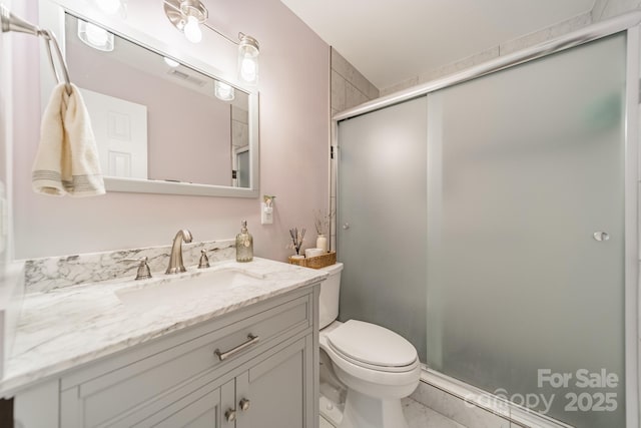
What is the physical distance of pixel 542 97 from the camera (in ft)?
3.53

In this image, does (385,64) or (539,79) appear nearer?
(539,79)

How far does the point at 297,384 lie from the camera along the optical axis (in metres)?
0.78

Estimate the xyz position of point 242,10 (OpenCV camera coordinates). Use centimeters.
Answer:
(-39, -103, 117)

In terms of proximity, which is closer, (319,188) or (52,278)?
(52,278)

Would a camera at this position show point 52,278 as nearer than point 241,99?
Yes

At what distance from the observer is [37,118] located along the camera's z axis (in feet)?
2.18

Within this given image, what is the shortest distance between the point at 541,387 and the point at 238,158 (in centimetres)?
180

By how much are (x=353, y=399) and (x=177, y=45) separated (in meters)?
1.77

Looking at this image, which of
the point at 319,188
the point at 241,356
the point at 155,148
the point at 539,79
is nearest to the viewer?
the point at 241,356

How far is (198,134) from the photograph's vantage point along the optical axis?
1006mm

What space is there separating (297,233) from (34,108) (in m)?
1.11

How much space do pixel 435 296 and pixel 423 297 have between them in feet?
0.24

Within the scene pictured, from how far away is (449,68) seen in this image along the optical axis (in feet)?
6.37

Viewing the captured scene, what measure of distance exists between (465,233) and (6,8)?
1.71 meters

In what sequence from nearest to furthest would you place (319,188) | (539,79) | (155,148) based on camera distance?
(155,148) < (539,79) < (319,188)

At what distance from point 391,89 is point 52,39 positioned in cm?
232

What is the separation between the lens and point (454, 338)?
1.32m

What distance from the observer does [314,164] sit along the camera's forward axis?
1.61 meters

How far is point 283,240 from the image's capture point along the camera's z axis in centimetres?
137

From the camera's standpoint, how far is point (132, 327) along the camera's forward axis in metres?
0.45

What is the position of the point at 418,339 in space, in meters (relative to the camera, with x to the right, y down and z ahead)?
(0.61, 0.78, 1.44)

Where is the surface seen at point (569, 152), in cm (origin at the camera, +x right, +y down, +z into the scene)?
(109, -27, 102)
